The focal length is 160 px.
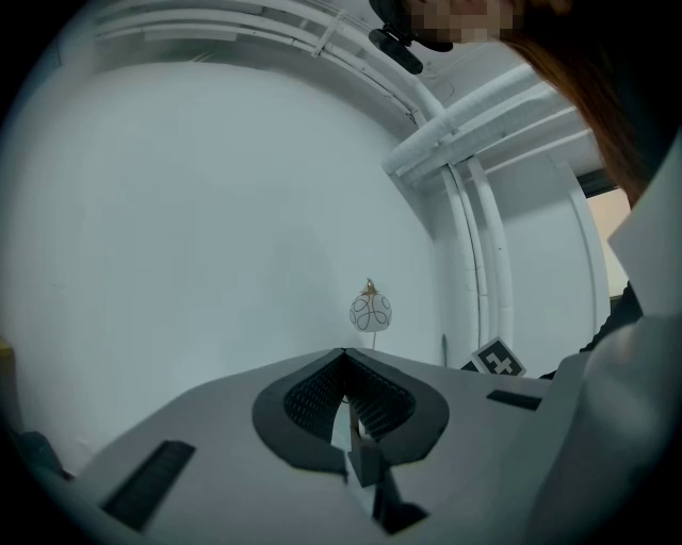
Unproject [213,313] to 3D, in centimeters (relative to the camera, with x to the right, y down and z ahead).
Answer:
(-39.5, 12.9, 40.8)

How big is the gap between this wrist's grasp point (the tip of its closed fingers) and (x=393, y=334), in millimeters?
782

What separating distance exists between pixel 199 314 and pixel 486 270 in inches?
50.34

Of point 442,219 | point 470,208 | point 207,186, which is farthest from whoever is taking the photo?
point 442,219

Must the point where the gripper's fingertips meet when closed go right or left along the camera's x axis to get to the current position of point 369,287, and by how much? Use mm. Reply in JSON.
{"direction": "right", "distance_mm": 76}

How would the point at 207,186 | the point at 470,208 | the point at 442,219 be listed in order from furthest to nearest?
the point at 442,219
the point at 470,208
the point at 207,186

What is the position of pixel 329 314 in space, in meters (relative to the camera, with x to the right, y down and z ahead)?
(-0.049, 0.169, 0.620)

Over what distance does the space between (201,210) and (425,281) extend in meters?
1.240

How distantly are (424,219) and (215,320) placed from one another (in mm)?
1414

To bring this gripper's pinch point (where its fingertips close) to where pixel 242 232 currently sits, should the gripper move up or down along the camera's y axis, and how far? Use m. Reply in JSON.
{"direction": "up", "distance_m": 0.188}

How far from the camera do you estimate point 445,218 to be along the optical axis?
45.26 inches

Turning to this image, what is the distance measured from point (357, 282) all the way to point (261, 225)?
45.8cm

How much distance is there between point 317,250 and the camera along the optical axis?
635 mm

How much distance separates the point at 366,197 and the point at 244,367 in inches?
37.23

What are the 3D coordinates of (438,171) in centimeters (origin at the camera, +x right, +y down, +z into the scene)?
(73.3, -76.4, 100.2)

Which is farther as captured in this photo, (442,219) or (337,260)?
(442,219)

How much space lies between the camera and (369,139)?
3.237 ft

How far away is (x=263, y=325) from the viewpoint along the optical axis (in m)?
0.485

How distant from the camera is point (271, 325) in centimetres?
49.8

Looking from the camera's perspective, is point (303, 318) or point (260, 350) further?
point (303, 318)

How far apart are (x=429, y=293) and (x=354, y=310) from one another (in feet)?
2.678

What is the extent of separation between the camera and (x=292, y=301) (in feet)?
1.808

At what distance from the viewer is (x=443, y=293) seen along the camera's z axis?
112.0 cm

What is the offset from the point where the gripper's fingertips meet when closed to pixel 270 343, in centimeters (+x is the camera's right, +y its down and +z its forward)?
(-24.9, 18.6, 37.4)

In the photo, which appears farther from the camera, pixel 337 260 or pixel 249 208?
pixel 337 260

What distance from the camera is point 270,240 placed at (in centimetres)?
54.1

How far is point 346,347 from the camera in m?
0.637
